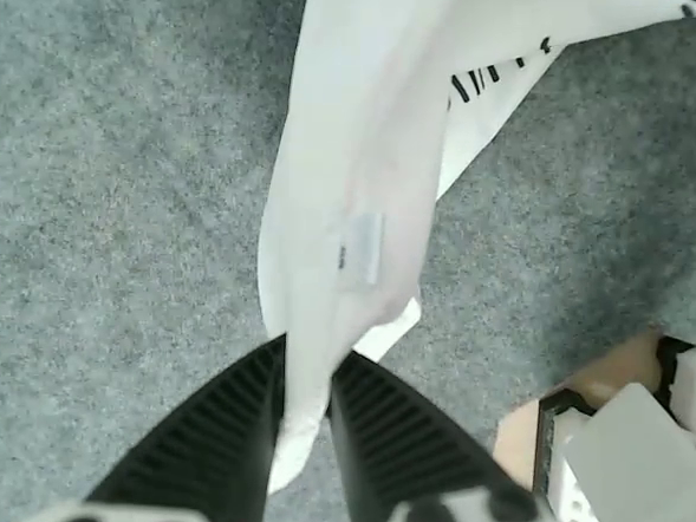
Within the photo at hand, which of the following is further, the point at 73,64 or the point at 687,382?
the point at 687,382

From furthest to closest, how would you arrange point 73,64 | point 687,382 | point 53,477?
point 53,477 > point 687,382 > point 73,64

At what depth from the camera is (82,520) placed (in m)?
0.07

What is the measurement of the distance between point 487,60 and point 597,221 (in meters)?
0.08

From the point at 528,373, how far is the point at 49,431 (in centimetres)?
21.1

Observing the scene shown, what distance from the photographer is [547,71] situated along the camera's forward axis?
0.597 feet

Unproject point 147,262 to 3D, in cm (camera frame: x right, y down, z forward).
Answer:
(-7.8, 0.1, 20.7)

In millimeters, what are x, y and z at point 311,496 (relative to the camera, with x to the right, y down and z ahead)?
(-17, 111, 254)

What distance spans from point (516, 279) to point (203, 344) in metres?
0.13

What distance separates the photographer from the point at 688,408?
224 millimetres

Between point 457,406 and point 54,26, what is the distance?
0.21 metres

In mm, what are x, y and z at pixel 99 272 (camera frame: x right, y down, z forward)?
(-97, 4, 208)

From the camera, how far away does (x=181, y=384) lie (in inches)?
9.02

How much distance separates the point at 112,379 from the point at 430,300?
0.14m

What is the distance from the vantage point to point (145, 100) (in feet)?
0.60

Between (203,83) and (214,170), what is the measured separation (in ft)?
0.10

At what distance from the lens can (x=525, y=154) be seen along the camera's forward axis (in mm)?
192

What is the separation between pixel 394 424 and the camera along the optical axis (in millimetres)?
100

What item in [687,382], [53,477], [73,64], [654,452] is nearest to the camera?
[73,64]

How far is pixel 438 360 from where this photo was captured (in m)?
0.22

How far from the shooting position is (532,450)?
0.25 m

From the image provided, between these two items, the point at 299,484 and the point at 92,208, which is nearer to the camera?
the point at 92,208

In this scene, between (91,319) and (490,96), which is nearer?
(490,96)
